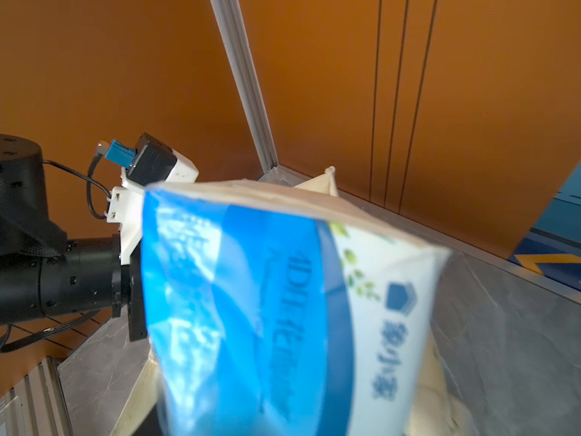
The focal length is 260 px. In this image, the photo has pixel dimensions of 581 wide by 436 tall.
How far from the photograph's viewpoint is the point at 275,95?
636 mm

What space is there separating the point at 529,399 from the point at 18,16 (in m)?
0.873

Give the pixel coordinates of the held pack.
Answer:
(267, 304)

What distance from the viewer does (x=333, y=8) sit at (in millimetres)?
416

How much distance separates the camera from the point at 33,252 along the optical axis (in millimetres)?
170

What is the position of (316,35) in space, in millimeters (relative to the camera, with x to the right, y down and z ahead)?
(44, -310, 464)

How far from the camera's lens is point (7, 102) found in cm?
35.1

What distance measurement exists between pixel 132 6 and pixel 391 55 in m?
0.451

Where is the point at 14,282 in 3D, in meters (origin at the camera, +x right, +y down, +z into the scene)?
(-0.196, 0.043, 0.165)

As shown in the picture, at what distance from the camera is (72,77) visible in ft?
1.304

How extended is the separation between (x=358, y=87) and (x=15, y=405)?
897 mm

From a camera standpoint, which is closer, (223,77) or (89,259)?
(89,259)

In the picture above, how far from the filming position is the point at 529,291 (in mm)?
465

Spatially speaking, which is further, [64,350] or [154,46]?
[64,350]

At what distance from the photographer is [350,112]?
1.728 feet

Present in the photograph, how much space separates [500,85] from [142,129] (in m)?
0.610

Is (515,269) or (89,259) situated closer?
(89,259)

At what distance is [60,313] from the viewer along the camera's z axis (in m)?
0.185
